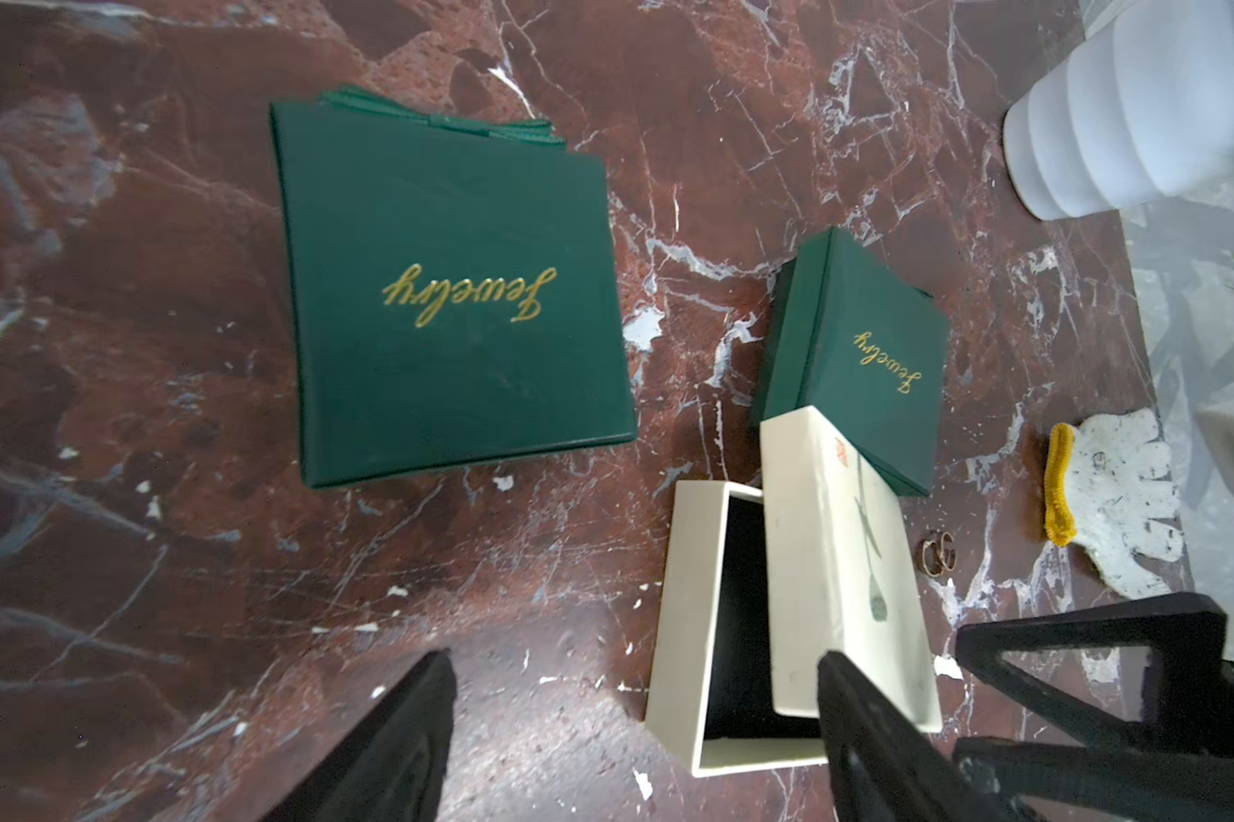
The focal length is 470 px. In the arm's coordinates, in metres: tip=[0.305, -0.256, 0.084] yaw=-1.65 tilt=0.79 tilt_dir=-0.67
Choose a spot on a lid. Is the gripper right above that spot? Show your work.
Lid: pixel (844, 595)
Where the gripper would land: (534, 607)
Error right in the picture ≈ 0.074 m
Error up in the picture ≈ 0.007 m
Picture right, in the arm's axes = (cos(yaw), sin(yaw)) = (cos(-1.65), sin(-1.65)) = (-0.079, -0.997)
Picture up, in the arm's axes = (-sin(yaw), cos(yaw)) = (0.997, -0.079)
Move = error right × picture right + error up × picture up = 0.074 × (-0.079, -0.997) + 0.007 × (0.997, -0.079) = (0.001, -0.074) m
New position = tip + move = (0.305, -0.256) + (0.001, -0.074) = (0.306, -0.330) m
Length of the move = √(0.001² + (-0.074)²) = 0.074 m
Lined up (within 0.02 m)? 0.074 ≥ 0.02, so no
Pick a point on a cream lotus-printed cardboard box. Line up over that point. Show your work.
Cream lotus-printed cardboard box: pixel (788, 561)
Where the gripper would land: (534, 607)
Error right in the picture ≈ 0.067 m
Error up in the picture ≈ 0.015 m
Picture right, in the arm's axes = (cos(yaw), sin(yaw)) = (cos(-1.65), sin(-1.65)) = (-0.079, -0.997)
Picture up, in the arm's axes = (-sin(yaw), cos(yaw)) = (0.997, -0.079)
Move = error right × picture right + error up × picture up = 0.067 × (-0.079, -0.997) + 0.015 × (0.997, -0.079) = (0.010, -0.068) m
New position = tip + move = (0.305, -0.256) + (0.010, -0.068) = (0.315, -0.324) m
Length of the move = √(0.010² + (-0.068)²) = 0.069 m
Already lined up (within 0.02 m)? 0.069 ≥ 0.02, so no
